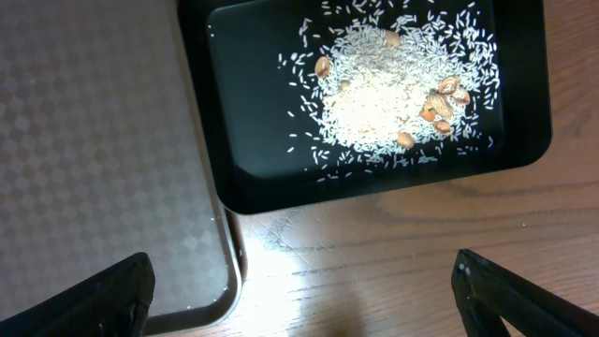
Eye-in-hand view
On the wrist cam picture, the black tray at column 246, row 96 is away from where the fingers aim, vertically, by 1.5cm up.
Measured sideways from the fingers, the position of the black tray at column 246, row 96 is 4.6cm left.
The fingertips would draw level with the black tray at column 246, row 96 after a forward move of 20.1cm.
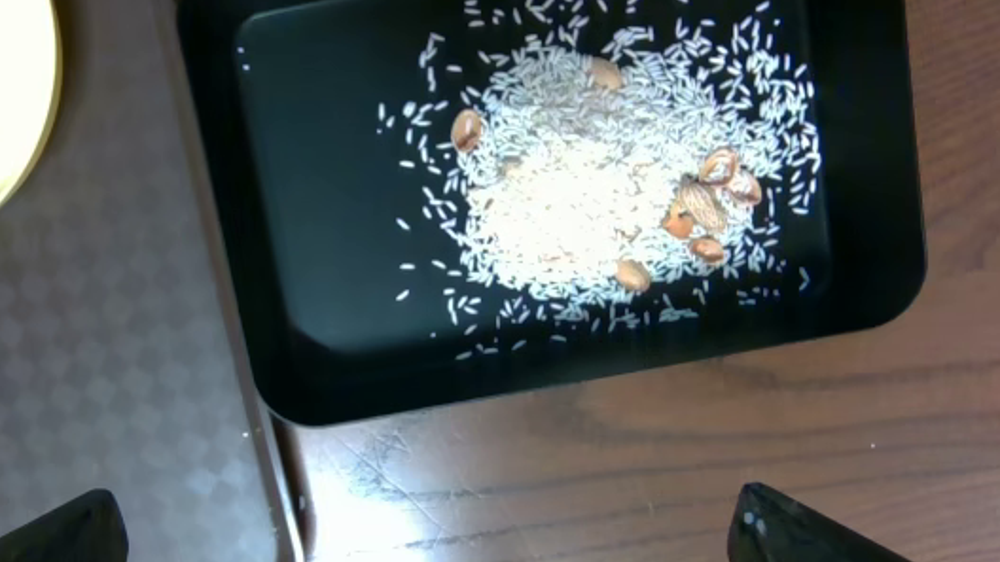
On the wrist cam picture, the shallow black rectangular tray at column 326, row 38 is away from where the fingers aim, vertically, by 7.1cm up.
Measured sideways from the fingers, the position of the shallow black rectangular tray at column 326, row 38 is 4.0cm left.
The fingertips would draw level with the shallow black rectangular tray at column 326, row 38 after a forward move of 22.1cm.
